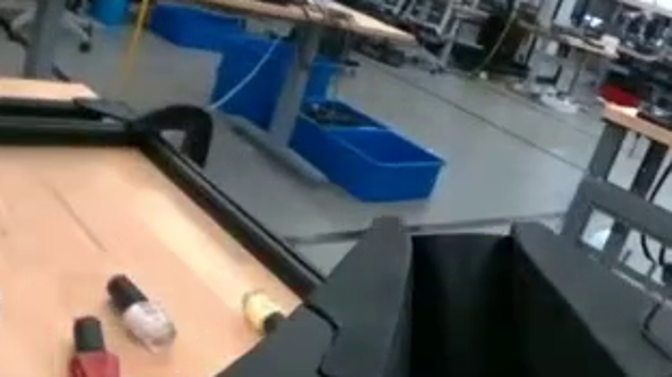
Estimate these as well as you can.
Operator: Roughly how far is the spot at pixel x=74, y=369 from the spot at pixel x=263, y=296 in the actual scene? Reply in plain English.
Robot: That's roughly 15.2 cm.
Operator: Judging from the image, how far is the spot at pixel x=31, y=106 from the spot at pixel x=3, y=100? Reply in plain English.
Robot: Estimated: 2.6 cm.
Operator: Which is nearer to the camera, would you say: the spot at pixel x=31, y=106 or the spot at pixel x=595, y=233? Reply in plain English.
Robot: Should be the spot at pixel x=31, y=106.
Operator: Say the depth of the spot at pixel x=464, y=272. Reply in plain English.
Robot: Around 9.7 cm.
